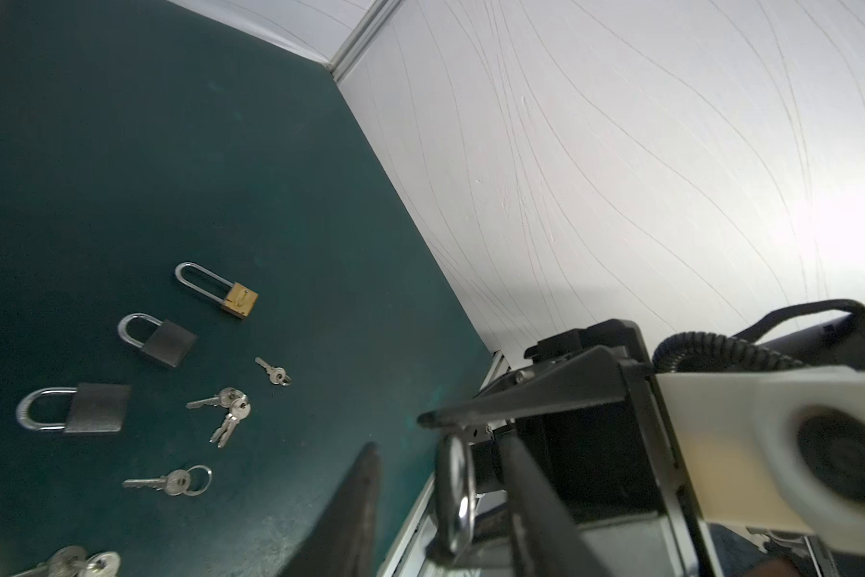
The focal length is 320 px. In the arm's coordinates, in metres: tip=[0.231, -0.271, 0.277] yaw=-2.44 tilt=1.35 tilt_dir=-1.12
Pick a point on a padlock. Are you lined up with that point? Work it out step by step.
Padlock: pixel (454, 486)
Spot straight below the gripper: (141, 555)
Gap right in the image ≈ 0.016 m
Gap up in the image ≈ -0.002 m
Image right, in the arm's axes = (cos(yaw), sin(yaw)) = (cos(-2.44), sin(-2.44)) = (-0.764, -0.645)
Image up, in the arm's axes = (-sin(yaw), cos(yaw)) = (0.645, -0.764)
Move = gap right · image right + gap up · image up = 0.016 · (-0.764, -0.645) + (-0.002) · (0.645, -0.764) = (-0.014, -0.009) m
New position = tip + move = (0.231, -0.271) + (-0.014, -0.009) = (0.217, -0.280) m
Length of the move = √((-0.014)² + (-0.009)²) = 0.017 m
Lined up (within 0.02 m)? 0.017 < 0.02, so yes
